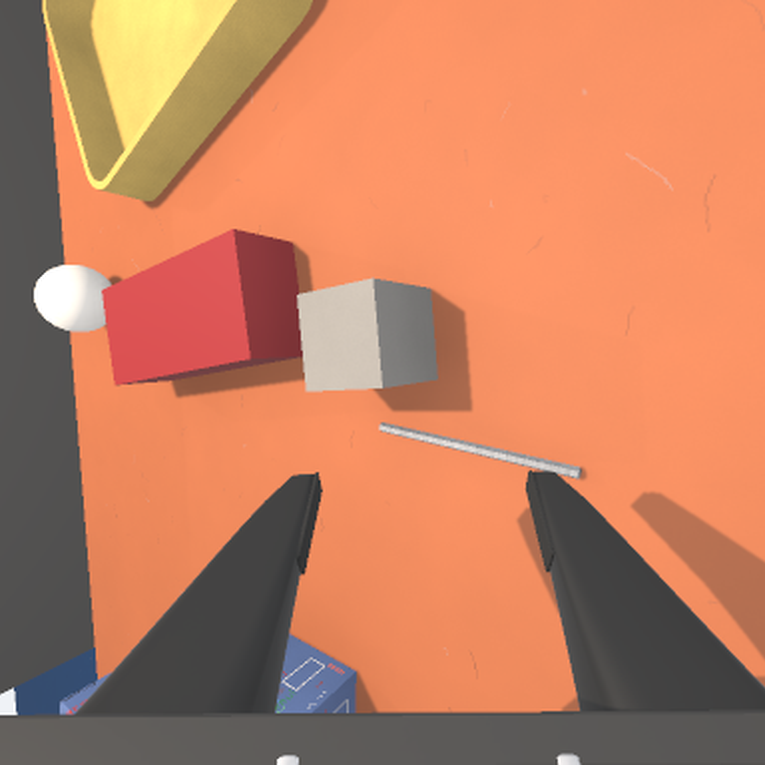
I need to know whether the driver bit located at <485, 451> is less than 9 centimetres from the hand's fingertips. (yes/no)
yes
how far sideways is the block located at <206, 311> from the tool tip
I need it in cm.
8.8 centimetres to the left
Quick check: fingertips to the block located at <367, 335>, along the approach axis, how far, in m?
0.046 metres
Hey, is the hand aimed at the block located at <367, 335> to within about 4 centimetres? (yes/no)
yes
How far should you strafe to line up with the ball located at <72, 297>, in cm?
19.5 centimetres to the left
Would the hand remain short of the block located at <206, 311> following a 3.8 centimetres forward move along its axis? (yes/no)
yes
